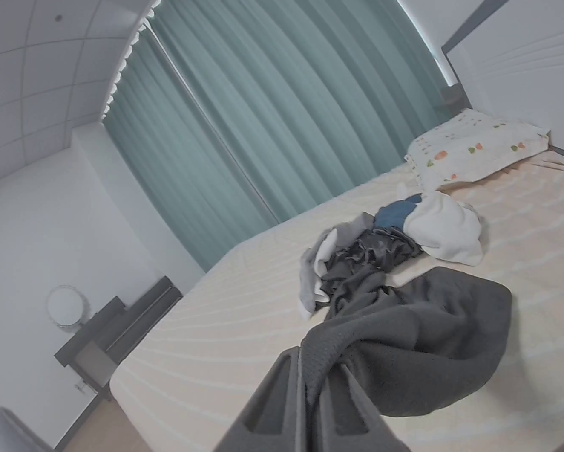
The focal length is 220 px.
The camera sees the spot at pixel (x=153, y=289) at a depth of 99.7 in.
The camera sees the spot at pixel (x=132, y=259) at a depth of 105.8 in.
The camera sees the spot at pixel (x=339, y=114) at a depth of 56.6 in.
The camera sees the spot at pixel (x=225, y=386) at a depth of 17.7 in.
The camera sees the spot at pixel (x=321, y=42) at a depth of 48.4 in.
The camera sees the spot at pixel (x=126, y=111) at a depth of 89.0 in.
